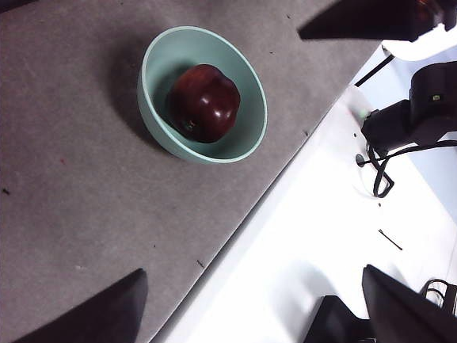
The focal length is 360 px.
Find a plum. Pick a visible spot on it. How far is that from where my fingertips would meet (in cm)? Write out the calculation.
Where the fingertips would meet: at (259, 277), depth ≈ 12.3 cm
Plum: at (204, 104), depth ≈ 30.7 cm
Forward = object depth - fingertip depth = 30.7 - 12.3 = 18.4 cm
Right of the fingertips ≈ -4.5 cm
Down from the fingertips ≈ -10.3 cm
Total distance = √(forward² + right² + down²) = √(18.4² + (-4.5)² + (-10.3)²) = 21.6 cm
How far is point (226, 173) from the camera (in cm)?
36.7
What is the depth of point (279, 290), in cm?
37.5
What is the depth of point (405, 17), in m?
0.27
